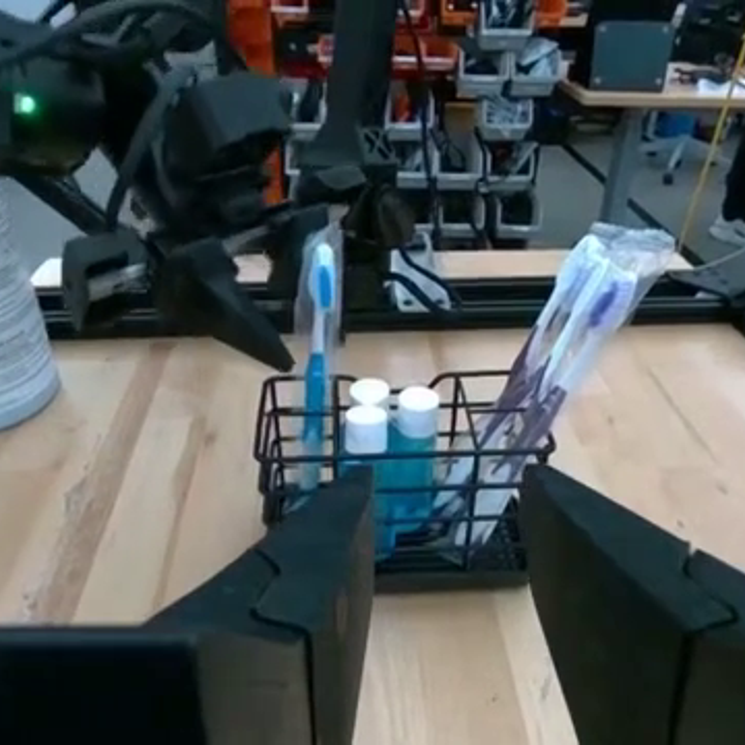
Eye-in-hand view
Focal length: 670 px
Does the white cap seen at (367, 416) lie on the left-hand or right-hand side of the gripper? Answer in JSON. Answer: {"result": "left"}
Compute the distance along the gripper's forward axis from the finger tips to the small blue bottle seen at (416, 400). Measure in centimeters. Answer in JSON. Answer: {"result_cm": 23.8}
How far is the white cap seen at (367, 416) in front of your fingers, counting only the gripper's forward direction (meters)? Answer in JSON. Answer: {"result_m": 0.226}
